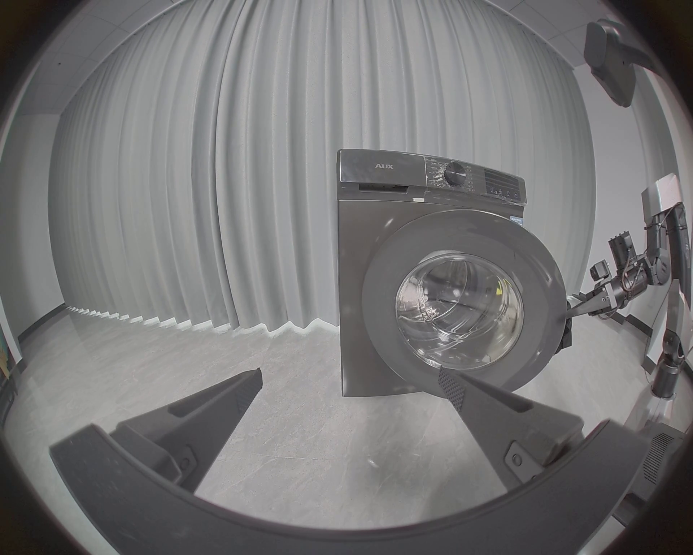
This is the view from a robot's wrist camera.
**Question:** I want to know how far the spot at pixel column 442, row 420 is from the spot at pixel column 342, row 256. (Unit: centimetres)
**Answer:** 70.6 cm

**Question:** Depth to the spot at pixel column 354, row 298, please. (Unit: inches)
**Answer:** 20.6 in

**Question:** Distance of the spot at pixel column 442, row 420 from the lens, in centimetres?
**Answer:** 55.3 cm

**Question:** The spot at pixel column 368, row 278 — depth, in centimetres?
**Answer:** 47.2 cm

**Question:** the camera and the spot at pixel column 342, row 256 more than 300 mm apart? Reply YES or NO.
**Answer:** YES

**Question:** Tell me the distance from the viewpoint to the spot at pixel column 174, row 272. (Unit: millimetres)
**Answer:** 970 mm

